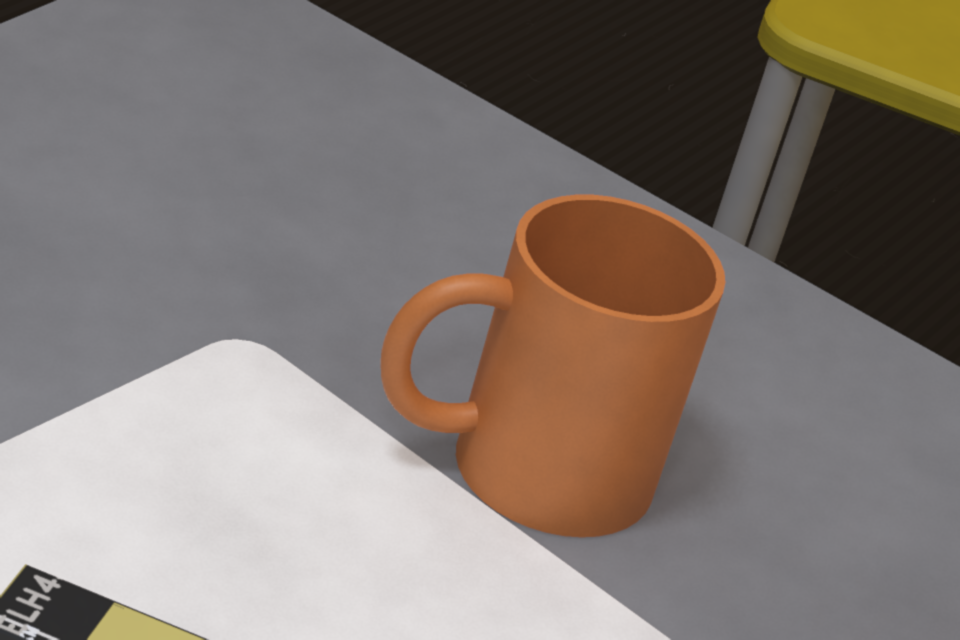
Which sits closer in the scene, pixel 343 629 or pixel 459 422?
pixel 343 629

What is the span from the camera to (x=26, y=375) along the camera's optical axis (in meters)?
0.873

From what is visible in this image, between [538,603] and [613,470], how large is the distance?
0.051m

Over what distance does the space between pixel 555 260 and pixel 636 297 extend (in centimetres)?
3.2

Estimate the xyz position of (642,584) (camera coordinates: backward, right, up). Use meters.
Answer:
(-0.857, 0.053, -0.087)

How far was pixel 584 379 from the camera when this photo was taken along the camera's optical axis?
0.830 m

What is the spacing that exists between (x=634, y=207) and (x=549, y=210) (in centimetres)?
3.0

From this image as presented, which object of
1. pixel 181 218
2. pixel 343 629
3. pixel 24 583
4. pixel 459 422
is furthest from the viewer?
pixel 181 218

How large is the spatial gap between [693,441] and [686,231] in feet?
0.313

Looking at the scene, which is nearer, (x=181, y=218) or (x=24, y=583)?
(x=24, y=583)

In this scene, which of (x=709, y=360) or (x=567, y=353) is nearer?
(x=567, y=353)

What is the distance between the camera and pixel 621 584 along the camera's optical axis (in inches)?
33.66

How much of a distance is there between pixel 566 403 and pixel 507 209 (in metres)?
0.199

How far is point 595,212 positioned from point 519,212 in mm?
153

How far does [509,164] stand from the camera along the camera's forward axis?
1050mm

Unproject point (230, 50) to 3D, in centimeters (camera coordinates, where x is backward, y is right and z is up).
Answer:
(-107.3, -10.2, 11.0)

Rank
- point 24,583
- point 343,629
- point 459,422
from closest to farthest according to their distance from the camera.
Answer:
point 24,583 → point 343,629 → point 459,422

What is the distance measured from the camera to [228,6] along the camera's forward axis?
110.2cm

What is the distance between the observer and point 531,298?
32.63 inches

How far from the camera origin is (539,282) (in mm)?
824

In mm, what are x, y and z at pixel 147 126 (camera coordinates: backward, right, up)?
(-1013, -129, 75)

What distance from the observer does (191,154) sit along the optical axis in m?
1.004

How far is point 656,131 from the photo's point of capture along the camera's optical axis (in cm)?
269.1
